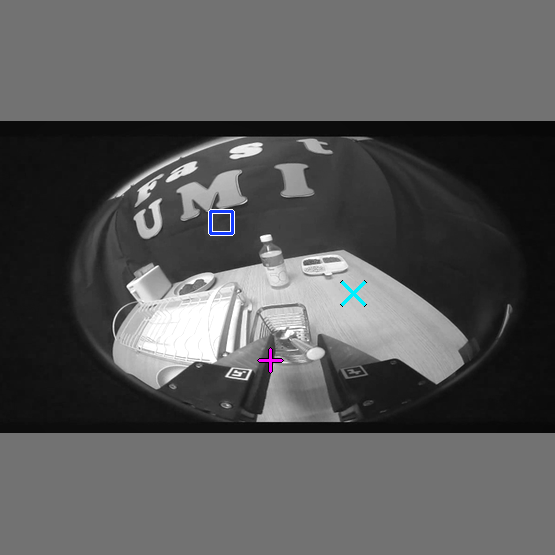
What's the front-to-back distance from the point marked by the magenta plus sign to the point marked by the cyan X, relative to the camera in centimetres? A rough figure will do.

Approx. 23 cm

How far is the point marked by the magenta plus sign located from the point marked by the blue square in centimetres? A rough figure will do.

Approx. 65 cm

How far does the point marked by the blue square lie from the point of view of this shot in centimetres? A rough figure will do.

Approx. 60 cm

